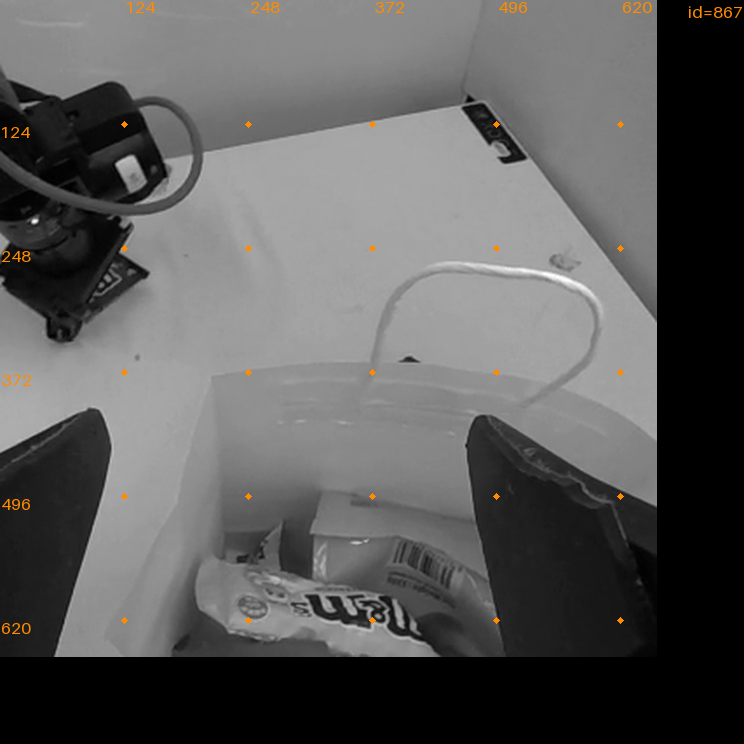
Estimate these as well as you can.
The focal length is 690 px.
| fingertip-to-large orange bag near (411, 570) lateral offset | right: 0.059 metres |
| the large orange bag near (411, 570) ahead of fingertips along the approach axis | 0.066 metres |
